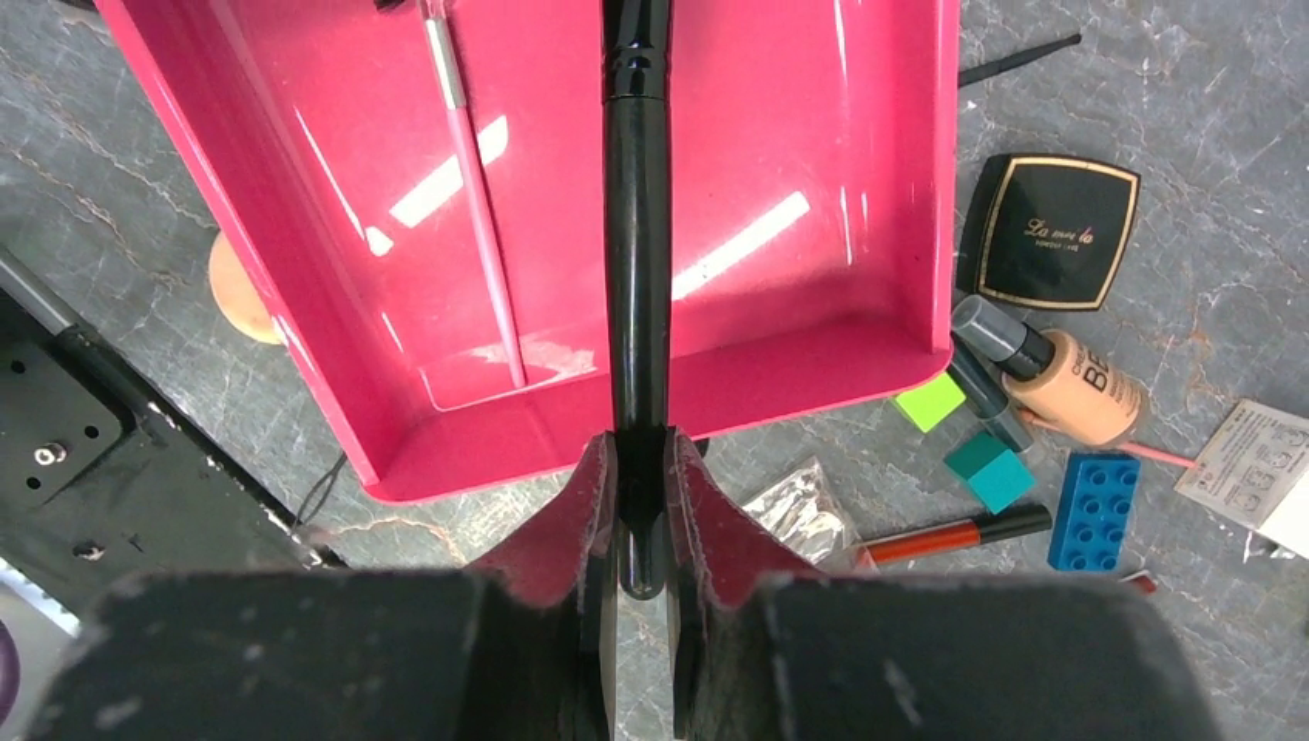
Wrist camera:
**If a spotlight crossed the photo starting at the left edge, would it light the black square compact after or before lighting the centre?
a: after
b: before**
a

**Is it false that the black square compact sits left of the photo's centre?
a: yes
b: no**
a

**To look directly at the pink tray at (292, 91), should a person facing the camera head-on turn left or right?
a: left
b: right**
b

